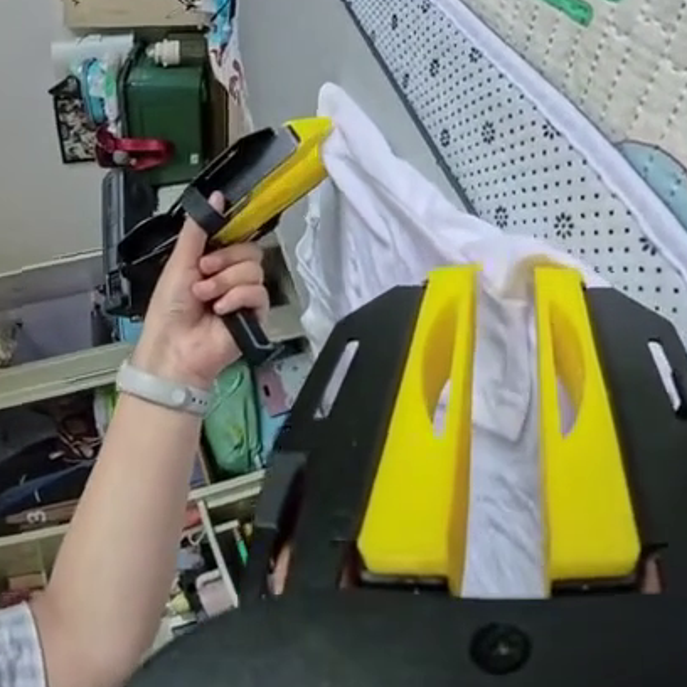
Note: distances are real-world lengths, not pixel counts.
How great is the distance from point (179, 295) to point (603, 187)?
10.78 inches

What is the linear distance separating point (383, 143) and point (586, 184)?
156 mm

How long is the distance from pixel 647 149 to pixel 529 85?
0.202 feet

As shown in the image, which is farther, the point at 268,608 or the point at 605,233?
the point at 605,233

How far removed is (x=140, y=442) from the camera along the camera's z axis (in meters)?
0.33

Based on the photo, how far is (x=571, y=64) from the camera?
14.2 centimetres

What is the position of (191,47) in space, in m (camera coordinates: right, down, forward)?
(-0.606, -0.985, 1.501)

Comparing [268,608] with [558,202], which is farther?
[558,202]

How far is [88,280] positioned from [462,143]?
2871mm

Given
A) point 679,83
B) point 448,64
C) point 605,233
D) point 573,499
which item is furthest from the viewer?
point 448,64

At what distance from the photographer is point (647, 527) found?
0.184ft

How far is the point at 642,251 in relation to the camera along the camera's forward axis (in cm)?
13.2

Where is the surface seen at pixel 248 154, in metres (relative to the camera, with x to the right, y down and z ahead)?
(-0.069, -0.122, 0.311)

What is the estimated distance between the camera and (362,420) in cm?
8.5

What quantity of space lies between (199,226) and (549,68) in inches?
9.35

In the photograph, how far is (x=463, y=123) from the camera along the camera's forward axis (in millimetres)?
210

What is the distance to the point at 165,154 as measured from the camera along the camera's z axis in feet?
5.48

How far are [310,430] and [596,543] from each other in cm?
5.1

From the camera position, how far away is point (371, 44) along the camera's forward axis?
29.4cm

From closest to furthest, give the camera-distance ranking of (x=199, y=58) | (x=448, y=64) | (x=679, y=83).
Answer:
(x=679, y=83), (x=448, y=64), (x=199, y=58)

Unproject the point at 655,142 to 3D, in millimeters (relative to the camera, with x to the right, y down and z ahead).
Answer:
(95, -64, 118)

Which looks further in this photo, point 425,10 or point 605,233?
point 425,10

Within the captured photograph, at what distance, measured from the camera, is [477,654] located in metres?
0.05
